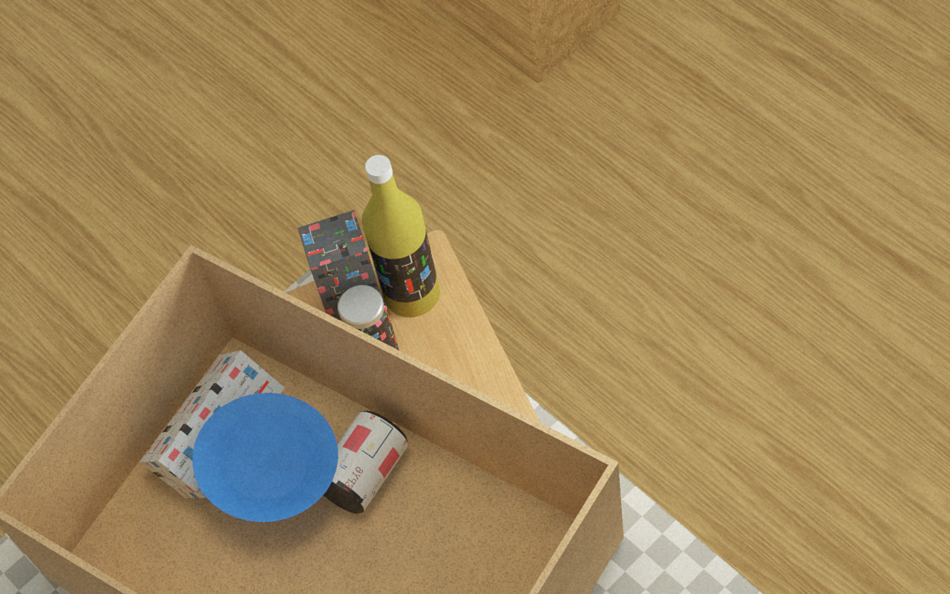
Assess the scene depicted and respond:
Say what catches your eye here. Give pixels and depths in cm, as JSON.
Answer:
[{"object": "can", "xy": [365, 460], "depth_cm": 206.9}, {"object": "bottle", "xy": [398, 244], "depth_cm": 209.3}]

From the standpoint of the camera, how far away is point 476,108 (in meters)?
3.323

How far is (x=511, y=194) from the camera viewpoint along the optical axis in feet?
10.539

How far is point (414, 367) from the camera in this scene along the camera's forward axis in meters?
1.965

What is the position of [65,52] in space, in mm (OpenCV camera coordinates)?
(-847, -506, 3502)

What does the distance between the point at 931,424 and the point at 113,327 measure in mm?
1485

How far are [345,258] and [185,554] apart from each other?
0.419 metres

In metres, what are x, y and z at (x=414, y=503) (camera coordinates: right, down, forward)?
(-0.075, 0.257, 2.111)

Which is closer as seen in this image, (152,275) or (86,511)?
(86,511)

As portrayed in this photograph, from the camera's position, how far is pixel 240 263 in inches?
125.86

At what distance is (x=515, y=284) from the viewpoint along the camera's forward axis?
3.111 metres

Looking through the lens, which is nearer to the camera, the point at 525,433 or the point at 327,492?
the point at 525,433

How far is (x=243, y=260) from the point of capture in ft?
10.497

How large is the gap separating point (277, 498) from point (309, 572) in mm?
103

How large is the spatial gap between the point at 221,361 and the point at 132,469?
0.597 feet

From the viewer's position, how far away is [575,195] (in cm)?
319.6

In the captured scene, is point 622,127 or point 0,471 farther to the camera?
point 622,127

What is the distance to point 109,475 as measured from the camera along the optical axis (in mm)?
2128
